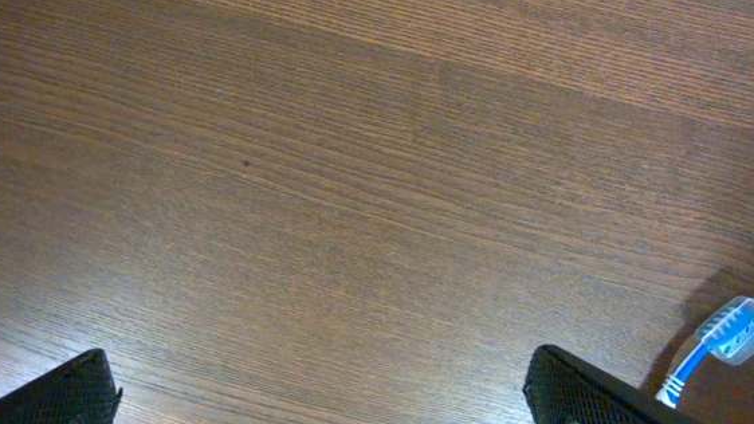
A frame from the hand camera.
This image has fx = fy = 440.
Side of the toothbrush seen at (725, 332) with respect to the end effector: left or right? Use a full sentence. To bring the tool in line with the toothbrush seen at (725, 332), nudge it right.
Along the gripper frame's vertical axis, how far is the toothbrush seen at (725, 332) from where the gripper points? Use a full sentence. For the arm to point straight at the toothbrush seen at (725, 332), its up/down shift in the tool frame is 3.8 inches down.
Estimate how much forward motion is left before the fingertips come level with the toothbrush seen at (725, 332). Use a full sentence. Depth-wise, along the approach, the toothbrush seen at (725, 332) lies in front of the fingers by 4.9 inches.
